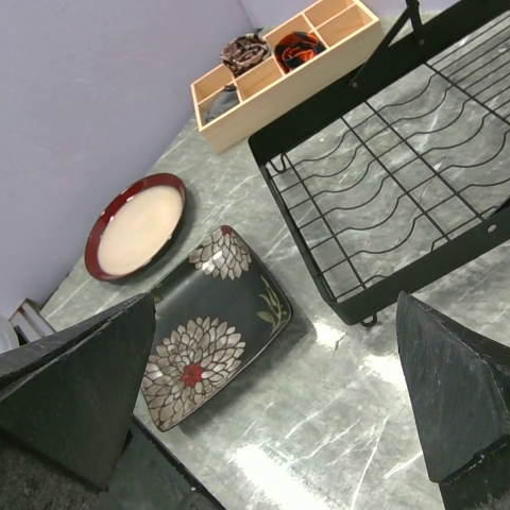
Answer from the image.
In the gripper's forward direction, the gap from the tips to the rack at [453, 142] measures 32 centimeters.
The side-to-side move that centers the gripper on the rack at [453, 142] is 19 centimeters right.
